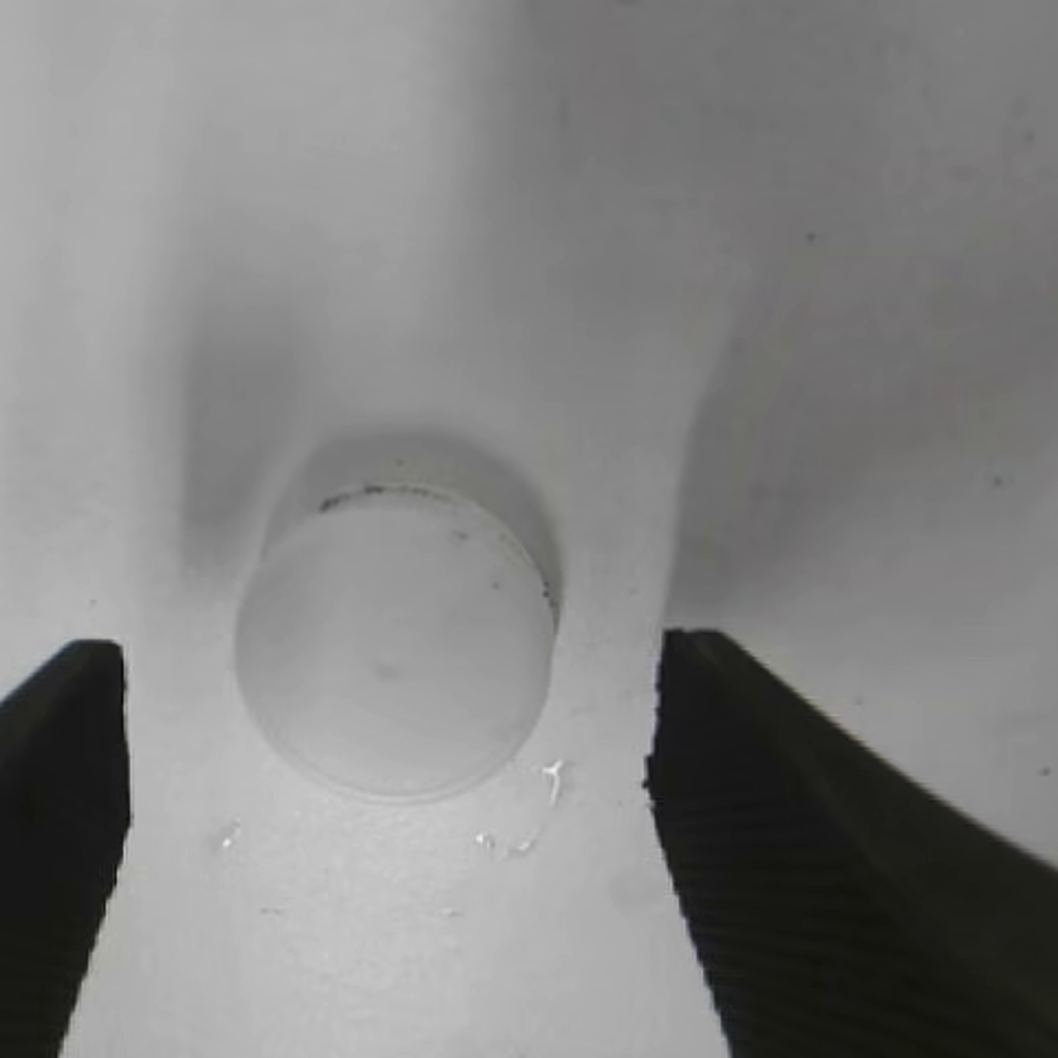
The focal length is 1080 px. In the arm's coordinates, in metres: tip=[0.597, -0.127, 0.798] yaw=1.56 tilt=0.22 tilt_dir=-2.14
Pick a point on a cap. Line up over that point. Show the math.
Cap: at (395, 644)
Spot straight below the gripper: (424, 626)
Offset right in the picture ~ -0.004 m
Offset up in the picture ~ -0.003 m
Picture right, in the arm's axes = (cos(yaw), sin(yaw)) = (cos(1.56), sin(1.56)) = (0.011, 1.000)
Picture up, in the arm's axes = (-sin(yaw), cos(yaw)) = (-1.000, 0.011)
Move = offset right * picture right + offset up * picture up = -0.004 * (0.011, 1.000) + (-0.003) * (-1.000, 0.011) = (0.003, -0.004) m
New position = tip + move = (0.597, -0.127) + (0.003, -0.004) = (0.600, -0.131) m
Distance to move = sqrt(0.003**2 + (-0.004)**2) = 0.005 m
Lined up before the move (within 0.02 m)? 0.005 < 0.02, so yes
